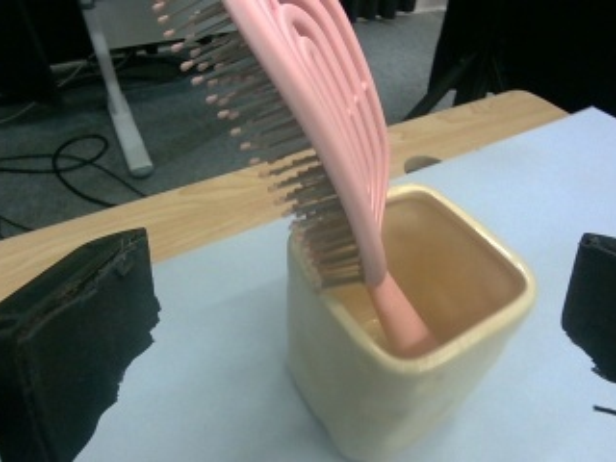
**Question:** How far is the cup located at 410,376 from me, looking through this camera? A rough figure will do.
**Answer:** Along the camera's viewing axis, the cup located at 410,376 is 14 centimetres out.

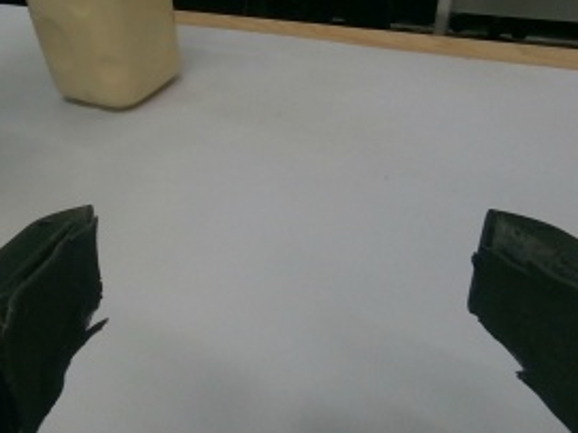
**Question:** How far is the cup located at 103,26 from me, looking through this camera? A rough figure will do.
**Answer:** Along the camera's viewing axis, the cup located at 103,26 is 29 centimetres out.

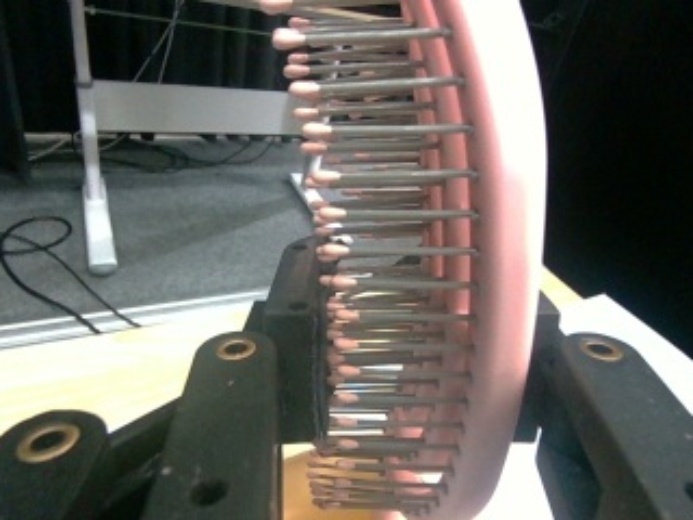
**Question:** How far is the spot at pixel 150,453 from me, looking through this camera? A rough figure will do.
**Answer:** Along the camera's viewing axis, the spot at pixel 150,453 is 7 centimetres out.

